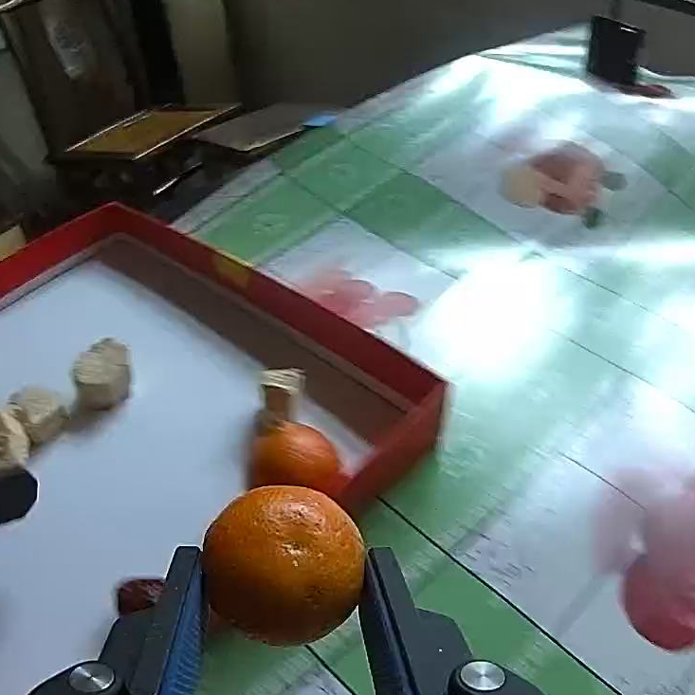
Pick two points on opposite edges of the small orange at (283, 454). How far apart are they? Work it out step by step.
Actual size ~ 2.9 cm
Opposite edges: (251, 452), (339, 459)
Size in the image = sqrt((339 - 251)**2 + (459 - 452)**2) = 88 px
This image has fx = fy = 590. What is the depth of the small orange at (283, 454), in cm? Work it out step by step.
Distance from the camera = focal length * actual size / size in the image = 590 * 2.9 / 88 = 19.4 cm
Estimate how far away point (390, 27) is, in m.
1.363
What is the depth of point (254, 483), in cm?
19.7
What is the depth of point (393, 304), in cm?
30.0
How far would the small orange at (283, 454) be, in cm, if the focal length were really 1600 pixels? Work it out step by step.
Distance from the camera = focal length * actual size / size in the image = 1600 * 2.9 / 88 = 52.7 cm
